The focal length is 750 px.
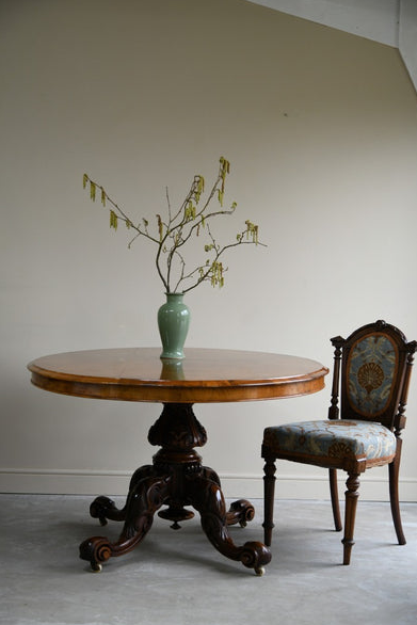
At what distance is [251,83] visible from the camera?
4.02 metres

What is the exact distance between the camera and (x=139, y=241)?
3.98 metres

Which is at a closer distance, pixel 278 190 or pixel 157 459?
pixel 157 459

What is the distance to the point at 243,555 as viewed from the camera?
2820mm

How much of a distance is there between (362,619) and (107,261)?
2262mm

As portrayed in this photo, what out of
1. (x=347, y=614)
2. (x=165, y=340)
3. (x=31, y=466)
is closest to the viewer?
(x=347, y=614)

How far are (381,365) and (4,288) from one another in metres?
1.99

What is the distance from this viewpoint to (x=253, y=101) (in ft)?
13.2

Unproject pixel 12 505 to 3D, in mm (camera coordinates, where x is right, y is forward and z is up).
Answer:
(-977, 3711, -958)

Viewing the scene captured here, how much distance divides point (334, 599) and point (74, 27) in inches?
122

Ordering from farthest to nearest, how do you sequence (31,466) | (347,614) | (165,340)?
(31,466) > (165,340) > (347,614)

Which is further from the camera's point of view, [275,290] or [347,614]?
[275,290]

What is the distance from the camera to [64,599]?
251 centimetres

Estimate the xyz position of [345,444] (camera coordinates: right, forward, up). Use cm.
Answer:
(54, 294, -52)

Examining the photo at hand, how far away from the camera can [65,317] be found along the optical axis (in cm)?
397

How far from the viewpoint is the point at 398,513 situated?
3.25m

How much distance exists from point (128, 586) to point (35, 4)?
9.80 feet

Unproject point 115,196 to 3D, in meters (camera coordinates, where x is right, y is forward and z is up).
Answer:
(-0.49, 3.97, 0.62)

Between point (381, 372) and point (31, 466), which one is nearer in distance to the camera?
point (381, 372)

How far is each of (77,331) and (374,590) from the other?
6.70 ft

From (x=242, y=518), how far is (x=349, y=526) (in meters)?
0.64

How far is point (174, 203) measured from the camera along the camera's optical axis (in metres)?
3.98

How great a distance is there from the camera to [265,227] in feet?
13.2
